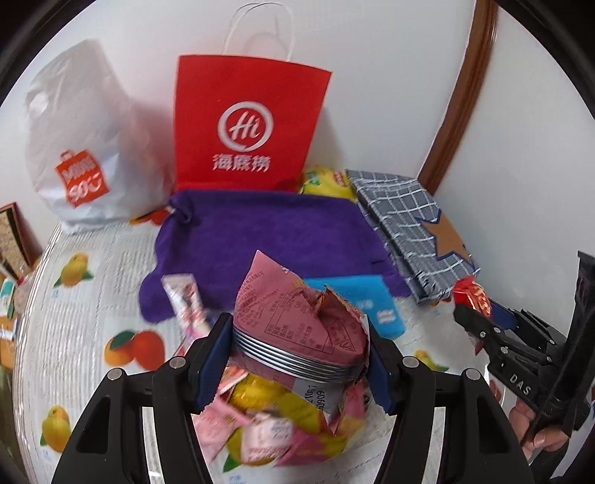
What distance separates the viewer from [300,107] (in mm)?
298

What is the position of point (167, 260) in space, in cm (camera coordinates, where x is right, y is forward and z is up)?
(-15.6, 25.4, -0.3)

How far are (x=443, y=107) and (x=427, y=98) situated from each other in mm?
83

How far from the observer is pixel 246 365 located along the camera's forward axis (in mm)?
99

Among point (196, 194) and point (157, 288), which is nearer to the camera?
point (157, 288)

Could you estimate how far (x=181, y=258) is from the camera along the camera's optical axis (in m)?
0.28

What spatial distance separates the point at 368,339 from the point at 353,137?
1.761 feet

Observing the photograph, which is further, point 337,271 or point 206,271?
point 337,271

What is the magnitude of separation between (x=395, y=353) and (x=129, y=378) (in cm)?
10.5

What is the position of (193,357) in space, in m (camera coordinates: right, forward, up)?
(-0.037, 0.074, -0.037)

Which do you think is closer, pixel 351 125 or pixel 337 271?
pixel 337 271

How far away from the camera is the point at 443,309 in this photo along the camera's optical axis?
0.35 metres

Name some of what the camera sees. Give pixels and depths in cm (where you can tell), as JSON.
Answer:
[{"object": "pink snack packet", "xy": [298, 328], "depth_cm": 9.4}, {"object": "white plastic bag", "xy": [89, 149]}, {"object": "fruit-print tablecloth", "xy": [74, 317]}]

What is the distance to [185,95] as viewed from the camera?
23.8 centimetres

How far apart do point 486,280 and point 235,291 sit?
64.5 cm

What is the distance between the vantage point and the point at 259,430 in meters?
0.17

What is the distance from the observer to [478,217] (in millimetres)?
486

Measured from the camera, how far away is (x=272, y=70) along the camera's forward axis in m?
0.24
